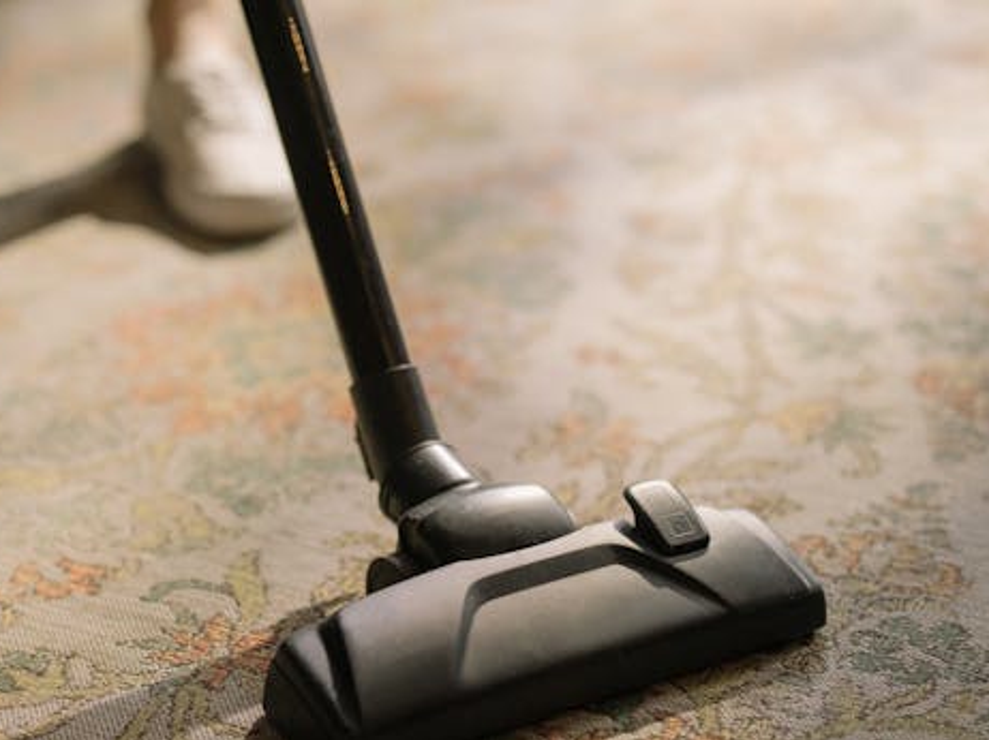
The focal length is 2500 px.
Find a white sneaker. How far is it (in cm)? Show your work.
Location: (219, 146)
Opposite edges: (183, 58), (253, 234)
Span in the image = √((253 - 183)² + (234 - 58)²) = 189 px
Real span ≈ 15.0 cm
Depth = focal length · real span / span in the image = 2500 · 15.0 / 189 = 198.4 cm
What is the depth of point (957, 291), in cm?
181.4
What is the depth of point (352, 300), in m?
1.52
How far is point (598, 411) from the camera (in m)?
1.69
